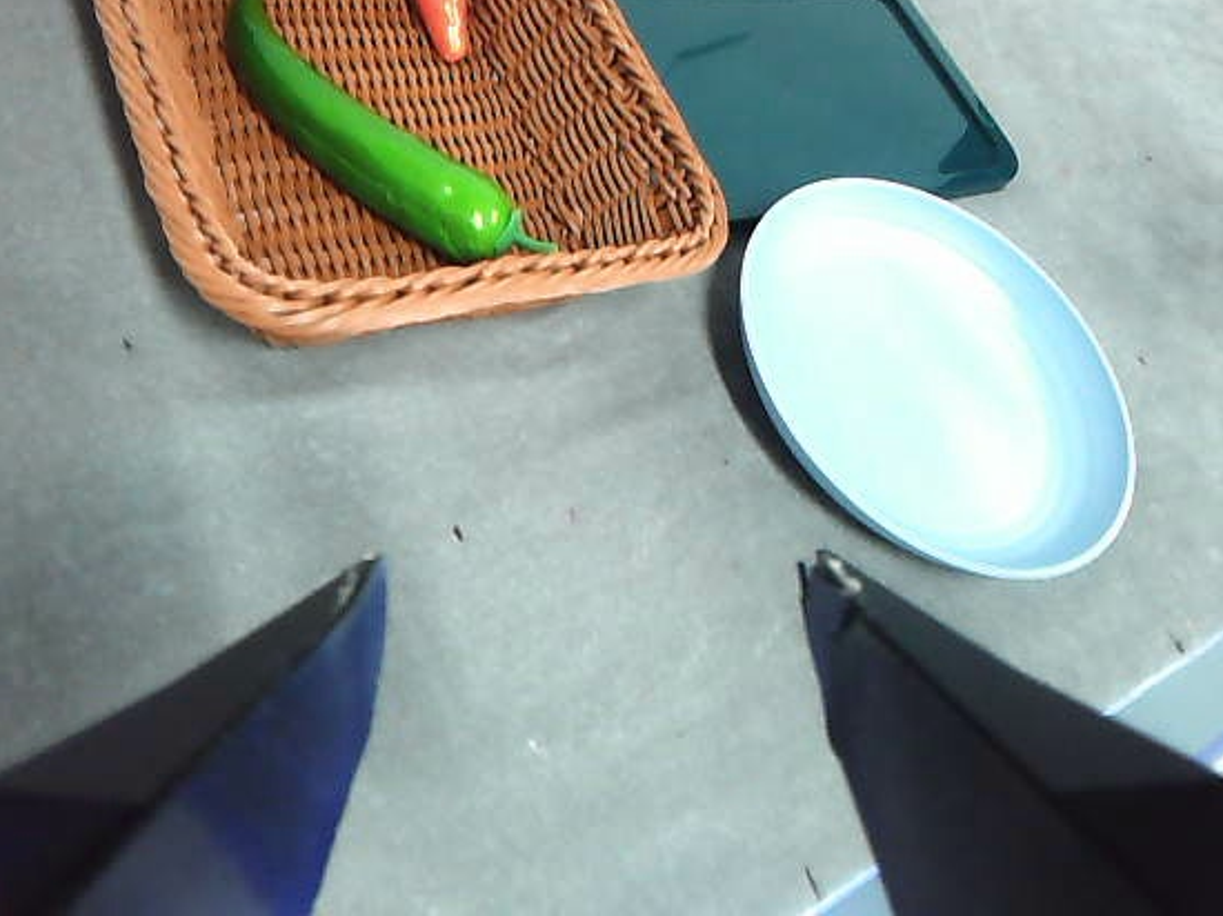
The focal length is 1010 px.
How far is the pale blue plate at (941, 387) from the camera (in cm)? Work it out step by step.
Actual size: about 19.7 cm
Edges: (767, 213), (1102, 548)
Size in pixels = sqrt((1102 - 767)^2 + (548 - 213)^2) = 474 px
Depth = focal length * actual size / size in pixels = 1010 * 19.7 / 474 = 42.0 cm
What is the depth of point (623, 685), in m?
0.34
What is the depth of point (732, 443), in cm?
40.4
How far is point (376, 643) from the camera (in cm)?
12.5
